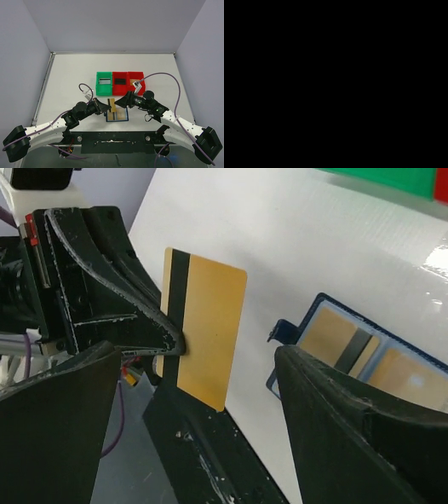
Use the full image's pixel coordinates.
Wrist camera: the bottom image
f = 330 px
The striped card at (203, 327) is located 1 inch from the end effector's fingertips.
